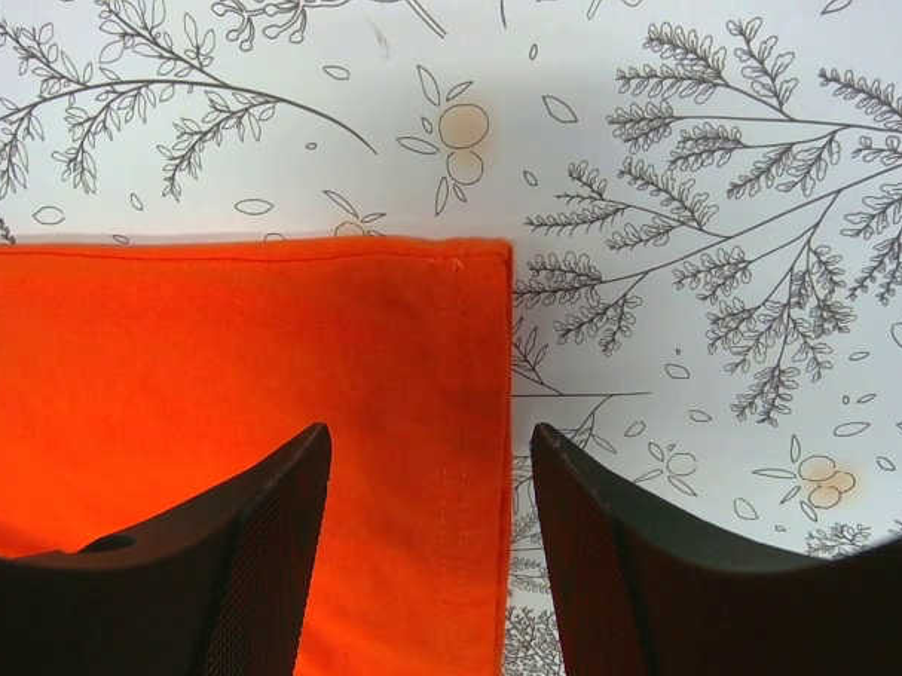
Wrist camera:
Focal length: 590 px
The orange cloth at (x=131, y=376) right of the gripper? no
How far ahead, along the approach direction, is the orange cloth from the gripper fingers, in mm? Roughly is fine. Don't use digits. thirty-five millimetres
